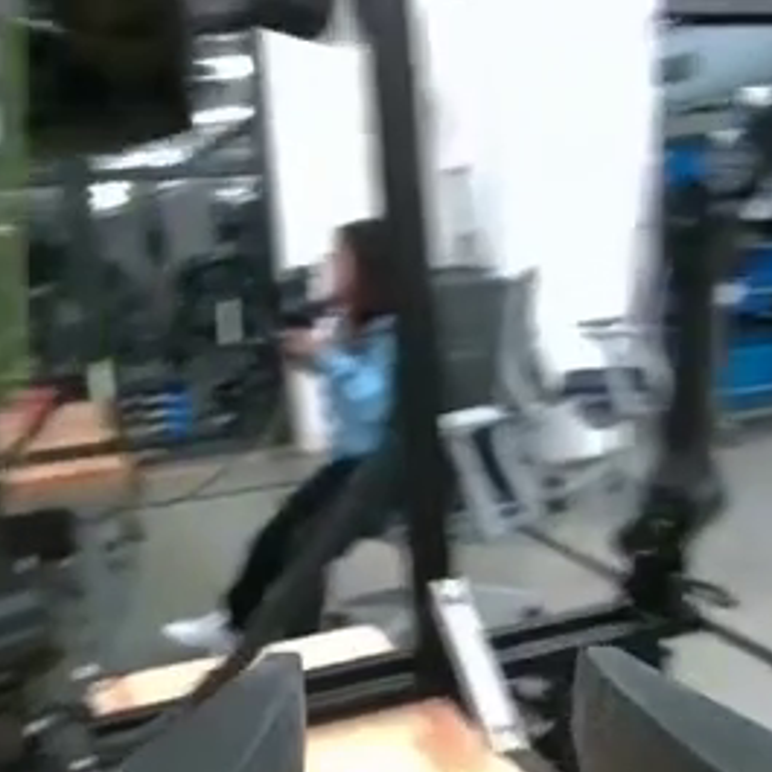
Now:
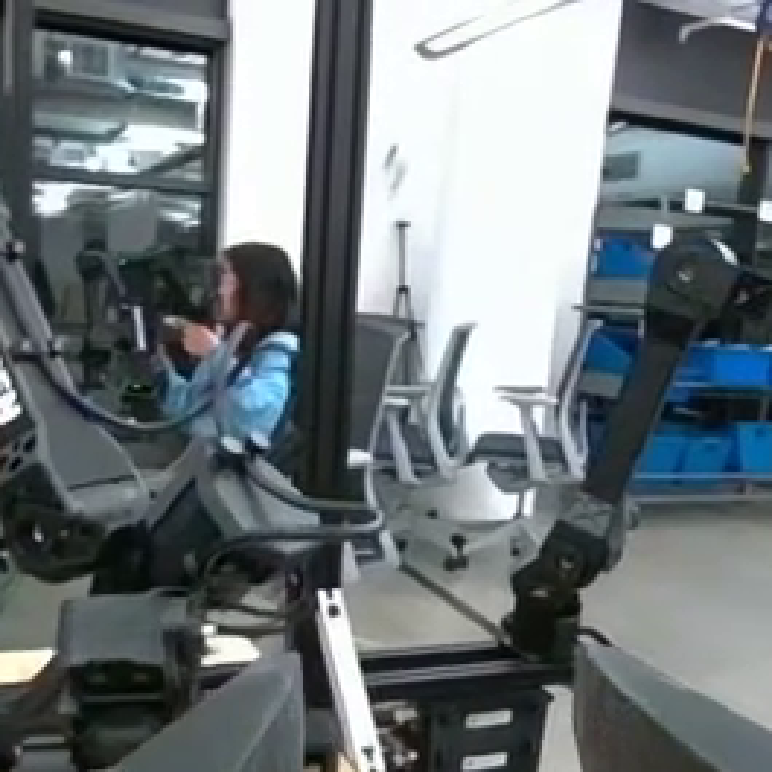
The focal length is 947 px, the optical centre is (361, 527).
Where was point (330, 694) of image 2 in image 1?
[453, 678]
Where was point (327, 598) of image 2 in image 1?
[440, 588]
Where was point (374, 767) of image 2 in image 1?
[511, 744]
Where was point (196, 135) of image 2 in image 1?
[241, 110]
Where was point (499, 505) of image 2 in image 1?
[591, 442]
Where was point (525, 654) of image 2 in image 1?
[644, 613]
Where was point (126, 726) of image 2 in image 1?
hidden
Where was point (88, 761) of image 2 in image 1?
out of view
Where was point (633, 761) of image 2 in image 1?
on the gripper
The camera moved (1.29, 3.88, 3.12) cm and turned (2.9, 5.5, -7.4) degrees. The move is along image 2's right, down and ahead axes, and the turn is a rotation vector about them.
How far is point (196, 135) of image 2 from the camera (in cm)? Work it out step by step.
In image 1: (241, 110)
Lens distortion: small
Without the rotation = (241, 110) rotated by (-2.9, -5.5, 7.4) degrees = (203, 143)
Disparity in y = 143 - 135 = 8 px, too small to triangulate
Depth ≈ 453.6 cm
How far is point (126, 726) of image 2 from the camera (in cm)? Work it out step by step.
In image 1: hidden, so can't triangulate
Depth ≈ 42.3 cm
